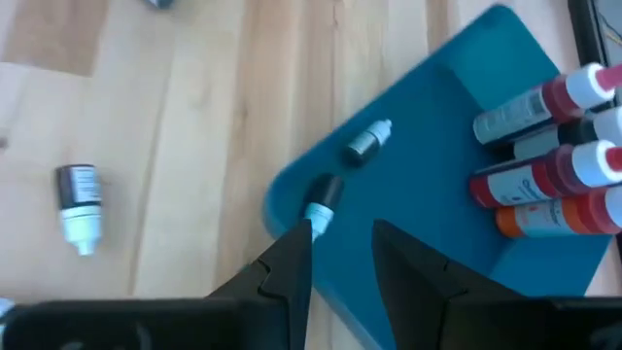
Operator: Which sideways move, left or right, lines the gripper up with the red-capped food coloring bottle located at [586, 214]?
Robot: right
Operator: Gripper needs clearance from the white cap located at [588, 93]. Right or left?
Robot: left
Operator: For the red-capped food coloring bottle located at [586, 214] to reach the white cap located at [588, 93], which vertical direction in the image does it need to move?
Robot: up
